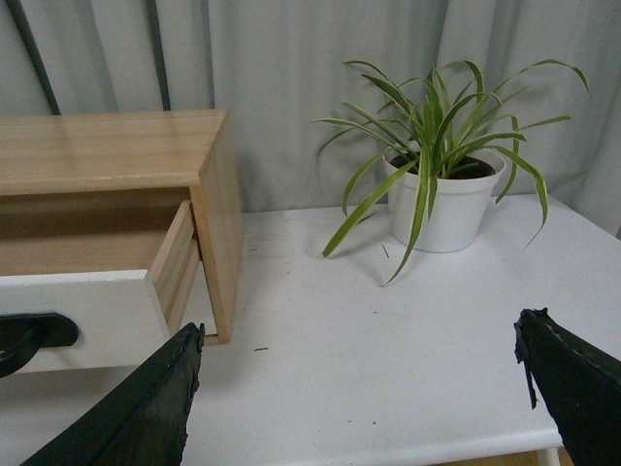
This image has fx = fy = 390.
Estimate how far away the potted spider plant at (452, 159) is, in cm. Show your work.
Real span ≈ 28.7 cm
Edges: (452, 63), (453, 250)
Span in the image = √((453 − 452)² + (250 − 63)²) = 187 px
Depth = focal length × real span / span in the image = 390 × 28.7 / 187 = 59.9 cm
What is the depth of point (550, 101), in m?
0.64
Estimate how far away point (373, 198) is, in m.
0.53
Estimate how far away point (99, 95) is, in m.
0.58
